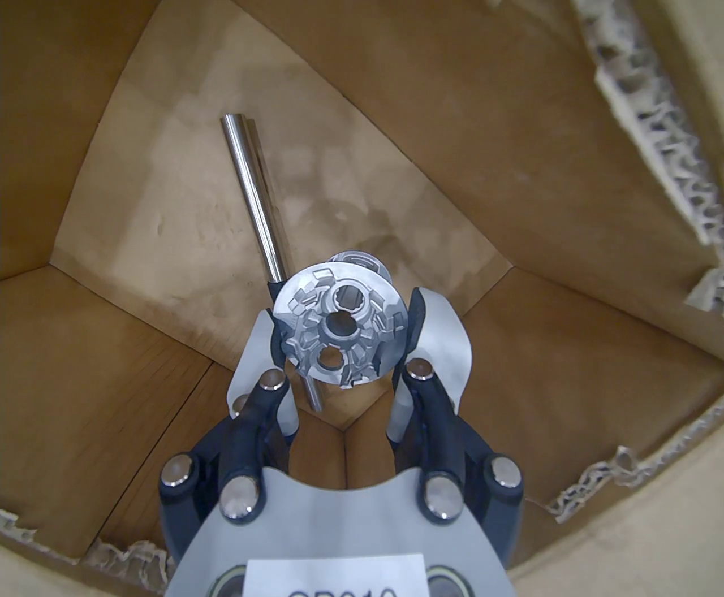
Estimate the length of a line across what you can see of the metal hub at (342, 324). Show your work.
Real size ≈ 5.0 cm
Edge pixels: (317, 265), (367, 382)
Size in the image = √((367 - 317)² + (382 - 265)²) = 127 px
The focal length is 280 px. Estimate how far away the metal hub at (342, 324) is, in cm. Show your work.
Depth = focal length × real size / size in the image = 280 × 5.0 / 127 = 11.0 cm
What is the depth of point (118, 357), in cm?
17.6
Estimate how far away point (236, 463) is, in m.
0.063
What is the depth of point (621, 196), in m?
0.062
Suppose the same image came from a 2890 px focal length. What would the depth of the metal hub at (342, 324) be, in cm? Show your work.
Depth = focal length × real size / size in the image = 2890 × 5.0 / 127 = 113.8 cm
